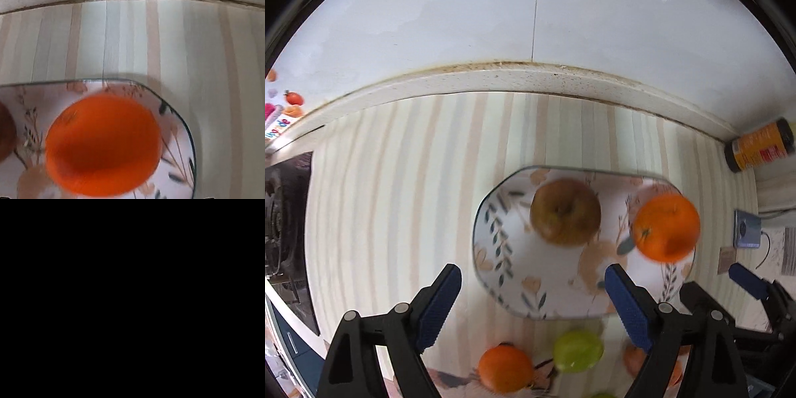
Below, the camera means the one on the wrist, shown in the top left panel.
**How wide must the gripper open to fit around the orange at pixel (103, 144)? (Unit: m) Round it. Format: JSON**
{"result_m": 0.08}

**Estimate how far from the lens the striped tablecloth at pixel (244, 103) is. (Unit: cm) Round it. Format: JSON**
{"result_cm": 21}

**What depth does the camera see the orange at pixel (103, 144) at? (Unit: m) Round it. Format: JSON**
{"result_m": 0.15}

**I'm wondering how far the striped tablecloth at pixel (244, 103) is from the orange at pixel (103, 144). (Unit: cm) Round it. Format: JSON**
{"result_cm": 16}

